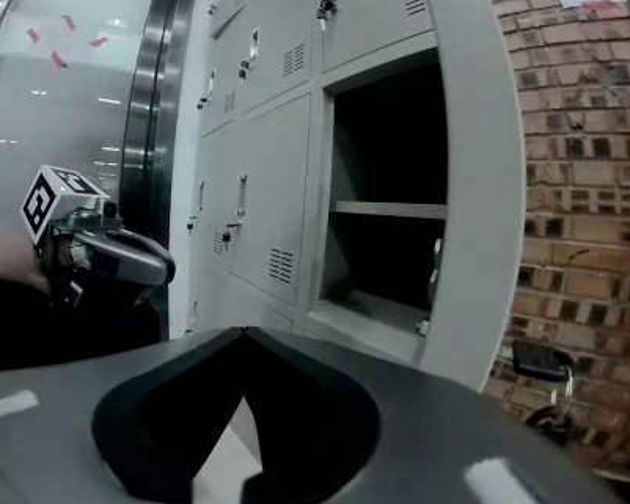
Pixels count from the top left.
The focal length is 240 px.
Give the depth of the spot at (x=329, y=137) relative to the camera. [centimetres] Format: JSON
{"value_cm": 41.8}
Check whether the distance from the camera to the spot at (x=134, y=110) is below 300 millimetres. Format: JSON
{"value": false}
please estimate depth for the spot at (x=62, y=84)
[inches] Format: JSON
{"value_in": 17.5}
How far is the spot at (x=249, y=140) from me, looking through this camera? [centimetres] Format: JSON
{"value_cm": 56.4}
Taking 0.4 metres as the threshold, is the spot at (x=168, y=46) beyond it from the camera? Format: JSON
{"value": true}
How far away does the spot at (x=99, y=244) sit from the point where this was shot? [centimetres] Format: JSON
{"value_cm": 16.9}
